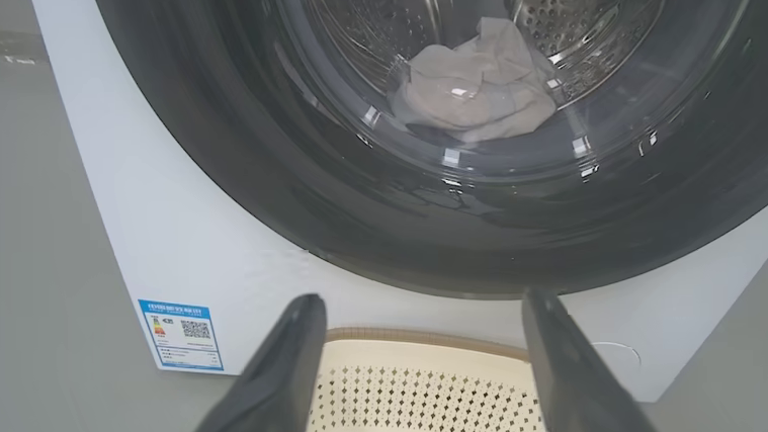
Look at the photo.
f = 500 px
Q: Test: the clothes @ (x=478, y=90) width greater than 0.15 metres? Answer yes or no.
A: no
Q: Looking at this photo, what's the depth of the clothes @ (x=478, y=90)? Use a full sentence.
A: The camera sees the clothes @ (x=478, y=90) at a depth of 0.38 metres.
